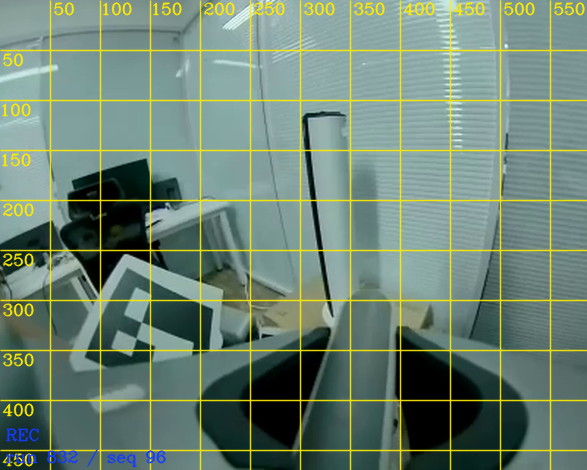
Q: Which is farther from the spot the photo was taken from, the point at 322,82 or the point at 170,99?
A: the point at 170,99
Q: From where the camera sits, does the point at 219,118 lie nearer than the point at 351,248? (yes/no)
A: no
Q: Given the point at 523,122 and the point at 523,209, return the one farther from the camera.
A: the point at 523,209
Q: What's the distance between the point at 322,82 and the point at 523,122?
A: 0.843 metres
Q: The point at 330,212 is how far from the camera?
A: 0.751 metres
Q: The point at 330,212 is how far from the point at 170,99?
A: 1.990 metres
